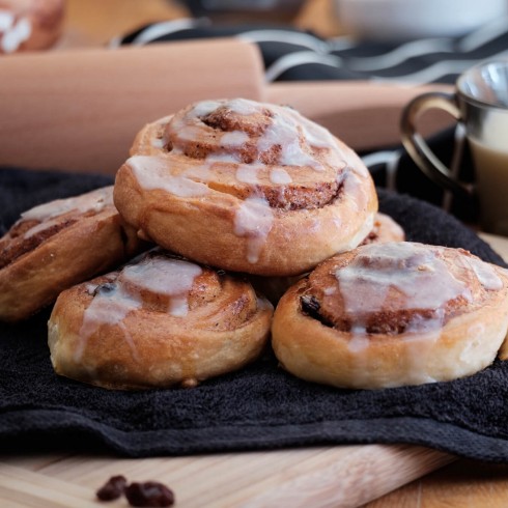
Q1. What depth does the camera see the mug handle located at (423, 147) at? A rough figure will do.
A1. roughly 0.67 meters

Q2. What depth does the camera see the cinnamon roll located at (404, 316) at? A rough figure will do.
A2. roughly 0.48 meters

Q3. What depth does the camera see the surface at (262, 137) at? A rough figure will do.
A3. roughly 0.53 meters

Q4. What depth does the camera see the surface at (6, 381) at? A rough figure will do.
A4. roughly 0.50 meters

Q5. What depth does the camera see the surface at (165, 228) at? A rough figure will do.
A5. roughly 0.51 meters

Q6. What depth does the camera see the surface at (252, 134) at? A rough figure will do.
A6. roughly 0.53 meters

